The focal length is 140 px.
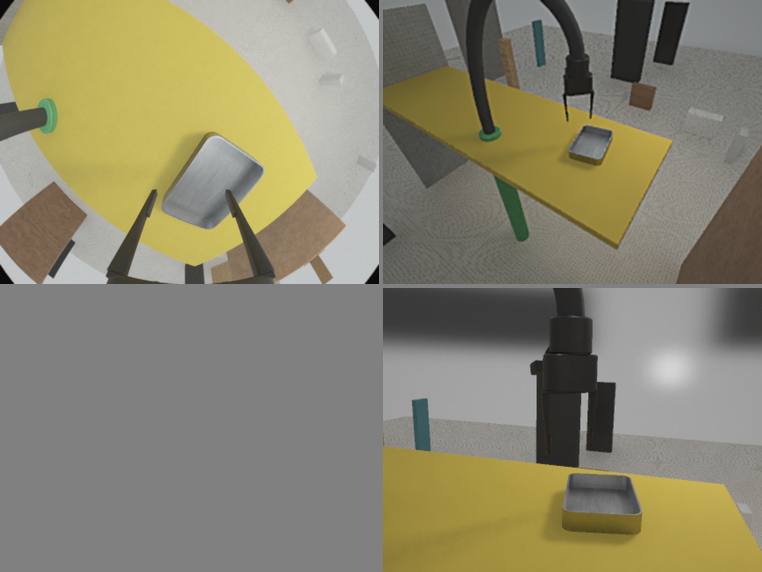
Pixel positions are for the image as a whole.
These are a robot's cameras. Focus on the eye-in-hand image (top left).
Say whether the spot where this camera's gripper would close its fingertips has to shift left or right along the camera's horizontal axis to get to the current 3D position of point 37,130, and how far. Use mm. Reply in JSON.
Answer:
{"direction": "left", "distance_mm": 445}

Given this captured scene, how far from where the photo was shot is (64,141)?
242 mm

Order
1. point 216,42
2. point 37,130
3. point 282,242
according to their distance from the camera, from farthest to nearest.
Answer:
point 282,242 → point 37,130 → point 216,42

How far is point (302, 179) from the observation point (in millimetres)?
274

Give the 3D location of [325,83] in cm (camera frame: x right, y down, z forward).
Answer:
(138.6, -59.8, 85.1)

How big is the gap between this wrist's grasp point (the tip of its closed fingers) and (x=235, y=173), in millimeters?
134

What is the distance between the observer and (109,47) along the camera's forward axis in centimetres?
19.4

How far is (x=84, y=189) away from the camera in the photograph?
0.276 metres

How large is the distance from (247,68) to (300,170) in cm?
27.2

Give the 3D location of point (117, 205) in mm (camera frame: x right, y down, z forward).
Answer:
(-176, 153, 285)

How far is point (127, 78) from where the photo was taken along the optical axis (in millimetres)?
213

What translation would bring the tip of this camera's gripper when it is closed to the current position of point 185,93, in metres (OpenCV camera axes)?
(-0.009, -0.141, 0.064)

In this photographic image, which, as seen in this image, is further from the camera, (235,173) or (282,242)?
(282,242)

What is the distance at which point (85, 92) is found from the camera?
21.5cm

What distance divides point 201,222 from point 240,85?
0.288 m

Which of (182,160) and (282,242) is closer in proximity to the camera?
(182,160)

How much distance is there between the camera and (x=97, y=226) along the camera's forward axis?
1.420 meters

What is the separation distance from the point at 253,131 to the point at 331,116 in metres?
1.794

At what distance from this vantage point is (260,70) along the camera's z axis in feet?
3.103

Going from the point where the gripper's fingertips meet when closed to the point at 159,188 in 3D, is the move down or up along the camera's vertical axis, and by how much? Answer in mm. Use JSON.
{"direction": "down", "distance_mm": 35}

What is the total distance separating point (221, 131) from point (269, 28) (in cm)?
134.9

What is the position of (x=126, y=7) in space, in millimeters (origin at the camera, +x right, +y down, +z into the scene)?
(-128, -274, 168)

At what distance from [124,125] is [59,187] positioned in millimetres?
2046

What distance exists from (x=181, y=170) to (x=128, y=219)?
20.6 centimetres

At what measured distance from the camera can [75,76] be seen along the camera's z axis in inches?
8.05

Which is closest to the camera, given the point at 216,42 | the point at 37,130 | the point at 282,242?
the point at 216,42
